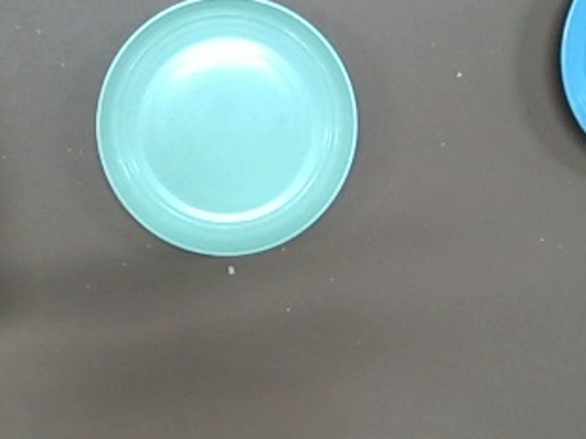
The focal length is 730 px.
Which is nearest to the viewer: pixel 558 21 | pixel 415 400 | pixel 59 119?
pixel 59 119

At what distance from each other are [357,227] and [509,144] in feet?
0.458

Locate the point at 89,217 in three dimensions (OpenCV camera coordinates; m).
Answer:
(-0.163, -0.002, 0.573)

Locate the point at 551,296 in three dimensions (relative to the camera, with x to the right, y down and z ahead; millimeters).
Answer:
(215, 64, 636)

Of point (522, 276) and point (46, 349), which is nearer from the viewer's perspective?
point (46, 349)

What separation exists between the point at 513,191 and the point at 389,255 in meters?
0.114

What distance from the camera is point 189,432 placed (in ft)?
2.027

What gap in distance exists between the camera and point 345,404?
631 millimetres

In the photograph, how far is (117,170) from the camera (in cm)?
55.2

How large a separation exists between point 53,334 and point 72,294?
0.123 ft

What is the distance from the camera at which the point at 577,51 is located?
58.4cm

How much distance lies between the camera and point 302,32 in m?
0.548

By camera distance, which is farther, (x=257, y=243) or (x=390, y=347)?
(x=390, y=347)

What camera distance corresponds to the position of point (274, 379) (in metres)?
0.618

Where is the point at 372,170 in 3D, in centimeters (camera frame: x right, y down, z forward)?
(6.2, -4.0, 59.6)

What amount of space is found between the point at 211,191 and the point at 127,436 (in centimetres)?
22.2

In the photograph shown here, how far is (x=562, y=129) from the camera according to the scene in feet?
1.996

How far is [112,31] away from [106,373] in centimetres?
27.9

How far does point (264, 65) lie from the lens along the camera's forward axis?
22.08 inches

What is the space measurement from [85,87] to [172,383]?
0.253 m

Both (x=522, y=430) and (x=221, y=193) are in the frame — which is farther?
(x=522, y=430)

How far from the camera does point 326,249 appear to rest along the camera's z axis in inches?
23.76

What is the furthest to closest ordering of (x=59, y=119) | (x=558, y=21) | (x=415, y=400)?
(x=415, y=400)
(x=558, y=21)
(x=59, y=119)
